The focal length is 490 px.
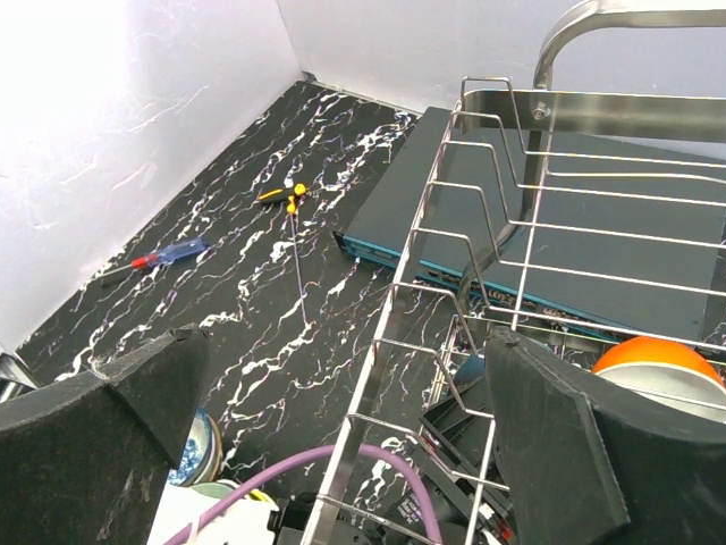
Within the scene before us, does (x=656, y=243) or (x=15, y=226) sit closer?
(x=656, y=243)

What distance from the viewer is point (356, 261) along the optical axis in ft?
2.344

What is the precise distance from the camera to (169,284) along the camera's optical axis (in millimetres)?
762

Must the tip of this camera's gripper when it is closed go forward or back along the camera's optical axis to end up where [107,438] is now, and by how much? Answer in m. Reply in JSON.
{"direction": "back", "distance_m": 0.057}

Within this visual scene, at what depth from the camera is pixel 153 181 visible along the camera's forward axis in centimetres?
83.7

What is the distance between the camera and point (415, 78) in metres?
0.846

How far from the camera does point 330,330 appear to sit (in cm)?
65.8

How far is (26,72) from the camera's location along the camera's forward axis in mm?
627

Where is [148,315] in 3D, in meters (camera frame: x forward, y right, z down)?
(0.737, -0.322, 0.064)

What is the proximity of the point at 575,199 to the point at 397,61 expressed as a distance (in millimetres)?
397

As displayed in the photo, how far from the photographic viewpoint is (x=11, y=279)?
2.335ft

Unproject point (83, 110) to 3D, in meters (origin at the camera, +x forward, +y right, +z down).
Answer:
(0.701, -0.398, -0.230)

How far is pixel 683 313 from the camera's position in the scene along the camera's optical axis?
531 millimetres

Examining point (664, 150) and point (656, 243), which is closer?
point (656, 243)

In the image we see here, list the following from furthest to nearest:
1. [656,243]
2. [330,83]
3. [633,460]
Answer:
[330,83], [656,243], [633,460]

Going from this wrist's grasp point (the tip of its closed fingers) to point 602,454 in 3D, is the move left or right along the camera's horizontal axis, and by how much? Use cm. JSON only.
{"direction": "right", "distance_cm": 4.4}

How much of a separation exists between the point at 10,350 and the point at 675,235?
94.5 cm

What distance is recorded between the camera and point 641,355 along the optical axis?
42.1 cm

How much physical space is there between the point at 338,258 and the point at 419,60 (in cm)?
36.4

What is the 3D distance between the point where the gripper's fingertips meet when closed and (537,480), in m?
0.067

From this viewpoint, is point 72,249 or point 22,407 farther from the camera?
point 72,249

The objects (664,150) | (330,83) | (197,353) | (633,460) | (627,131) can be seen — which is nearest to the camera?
(633,460)

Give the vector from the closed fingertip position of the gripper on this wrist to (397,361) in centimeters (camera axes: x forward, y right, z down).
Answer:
(46.4, 5.0, 9.2)

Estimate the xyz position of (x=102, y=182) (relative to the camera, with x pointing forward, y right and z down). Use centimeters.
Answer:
(76.4, -40.4, -14.0)

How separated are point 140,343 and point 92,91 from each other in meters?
0.365

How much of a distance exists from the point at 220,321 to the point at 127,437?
2.044ft

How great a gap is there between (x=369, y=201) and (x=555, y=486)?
2.094 feet
